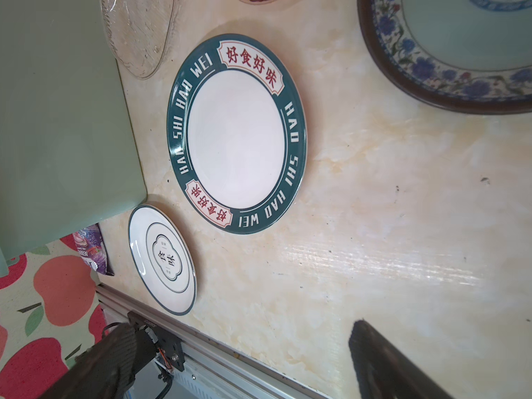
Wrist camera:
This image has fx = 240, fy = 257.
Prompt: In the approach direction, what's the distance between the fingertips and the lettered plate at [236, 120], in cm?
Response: I'd say 18.6 centimeters.

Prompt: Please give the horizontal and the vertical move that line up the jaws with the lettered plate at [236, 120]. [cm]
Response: Approximately 0.3 centimeters to the left and 4.8 centimeters up.

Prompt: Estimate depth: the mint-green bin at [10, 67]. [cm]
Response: 24.7 centimeters or so.

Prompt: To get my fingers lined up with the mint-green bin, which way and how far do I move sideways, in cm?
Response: 24.2 centimeters to the left, more or less.

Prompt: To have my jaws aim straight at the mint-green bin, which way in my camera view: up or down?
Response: I'd say up.

